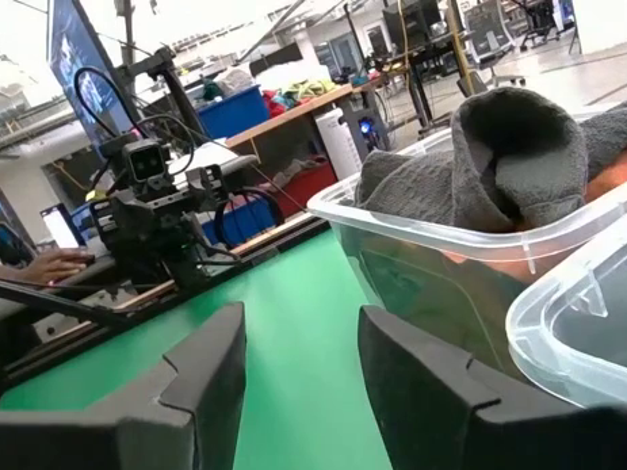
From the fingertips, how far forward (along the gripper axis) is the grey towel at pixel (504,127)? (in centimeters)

16.1 cm

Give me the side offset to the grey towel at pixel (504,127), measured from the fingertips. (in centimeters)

Right: 13.0 cm

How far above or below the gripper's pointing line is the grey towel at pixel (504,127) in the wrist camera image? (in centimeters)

Up: 3.1 cm

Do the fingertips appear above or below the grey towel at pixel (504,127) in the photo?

Below

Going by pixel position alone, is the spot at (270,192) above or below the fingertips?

Above

